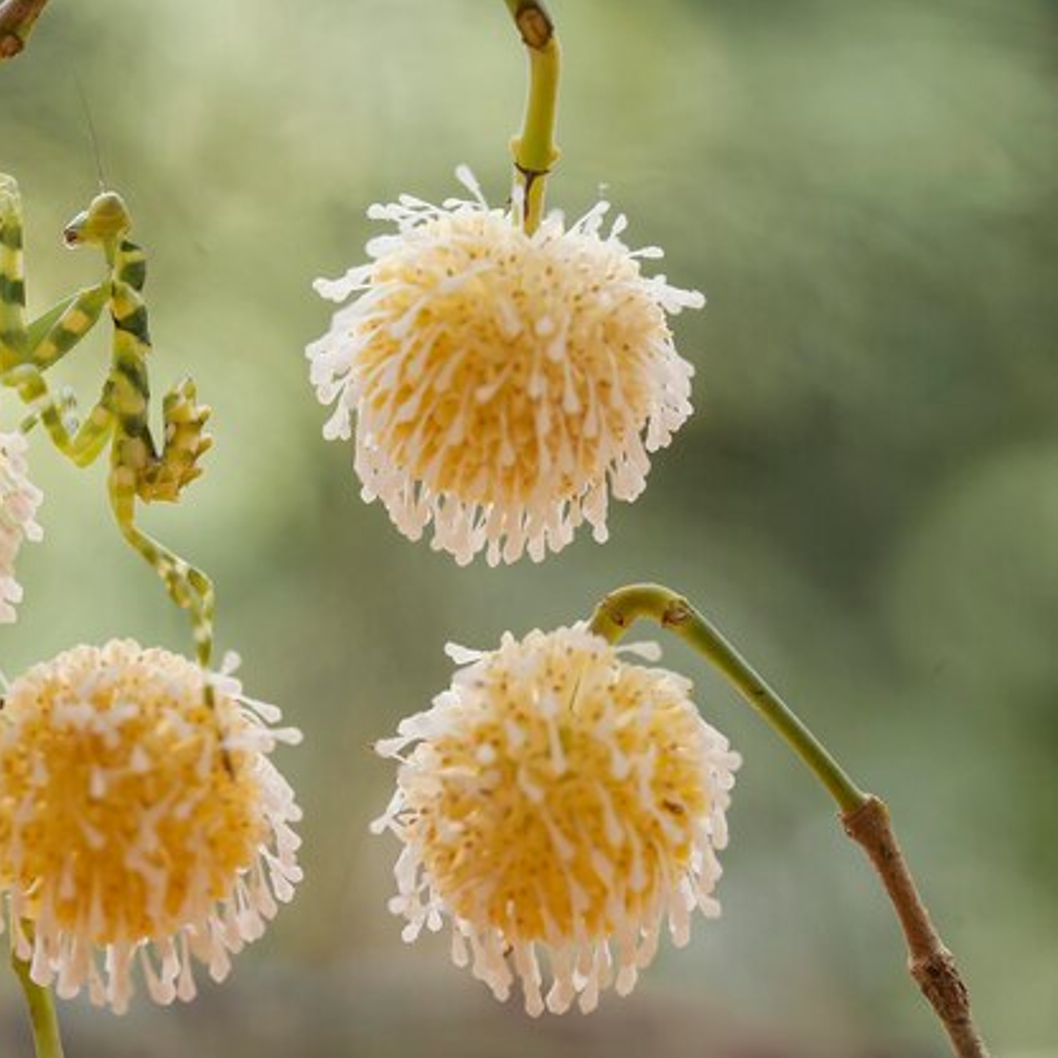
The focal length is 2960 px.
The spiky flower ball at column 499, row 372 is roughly 0.023m across.
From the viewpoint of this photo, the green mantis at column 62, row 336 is 0.201m away.
